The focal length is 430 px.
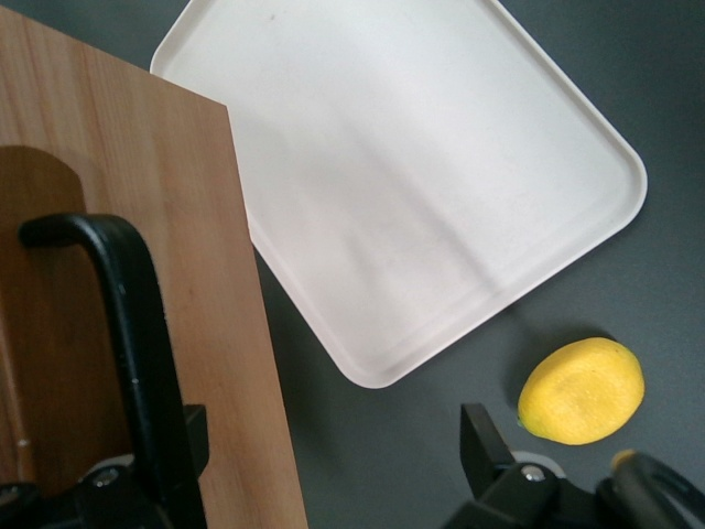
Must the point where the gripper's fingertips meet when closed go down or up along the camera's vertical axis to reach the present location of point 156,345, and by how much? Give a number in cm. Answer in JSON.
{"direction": "up", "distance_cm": 3.3}

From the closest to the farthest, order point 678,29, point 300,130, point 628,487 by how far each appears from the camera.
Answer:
point 628,487 → point 678,29 → point 300,130

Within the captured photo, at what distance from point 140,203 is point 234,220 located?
57mm

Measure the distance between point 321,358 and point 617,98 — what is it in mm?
301

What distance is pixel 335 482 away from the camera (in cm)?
39.0

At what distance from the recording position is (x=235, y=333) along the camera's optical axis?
0.20 meters

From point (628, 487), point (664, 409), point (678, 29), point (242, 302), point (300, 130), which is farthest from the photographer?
point (300, 130)

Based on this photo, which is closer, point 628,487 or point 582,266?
point 628,487

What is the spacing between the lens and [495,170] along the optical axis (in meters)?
0.31

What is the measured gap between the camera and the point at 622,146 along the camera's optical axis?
275mm

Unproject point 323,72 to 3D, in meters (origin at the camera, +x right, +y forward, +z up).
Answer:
(-0.029, 0.351, 0.160)

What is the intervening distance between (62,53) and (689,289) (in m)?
0.35

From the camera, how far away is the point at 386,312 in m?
0.35

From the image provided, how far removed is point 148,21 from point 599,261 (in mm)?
464

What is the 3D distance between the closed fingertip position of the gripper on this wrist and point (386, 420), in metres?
0.23

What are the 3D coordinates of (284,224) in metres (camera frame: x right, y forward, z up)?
(-0.065, 0.378, 0.036)

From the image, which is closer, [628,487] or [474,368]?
[628,487]

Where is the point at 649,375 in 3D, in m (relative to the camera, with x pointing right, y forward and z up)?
(0.199, 0.287, -0.075)

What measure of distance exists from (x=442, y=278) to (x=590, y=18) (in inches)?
7.97

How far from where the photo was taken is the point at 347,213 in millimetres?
355

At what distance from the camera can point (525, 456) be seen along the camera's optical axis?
113 millimetres

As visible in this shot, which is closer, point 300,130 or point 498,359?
point 498,359

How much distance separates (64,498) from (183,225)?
0.11 m

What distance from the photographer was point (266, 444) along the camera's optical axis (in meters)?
0.20

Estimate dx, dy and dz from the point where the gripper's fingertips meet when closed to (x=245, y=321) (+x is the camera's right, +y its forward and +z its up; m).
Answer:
(-0.045, 0.051, 0.026)

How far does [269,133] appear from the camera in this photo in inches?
14.76

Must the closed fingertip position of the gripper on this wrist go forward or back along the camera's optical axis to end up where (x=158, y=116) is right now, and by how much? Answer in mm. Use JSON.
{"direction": "forward", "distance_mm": 28}
